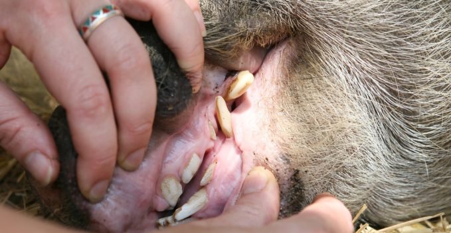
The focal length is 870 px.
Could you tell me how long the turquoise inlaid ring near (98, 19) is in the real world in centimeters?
1.9 centimetres

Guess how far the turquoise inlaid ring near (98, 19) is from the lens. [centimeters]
36.2 centimetres

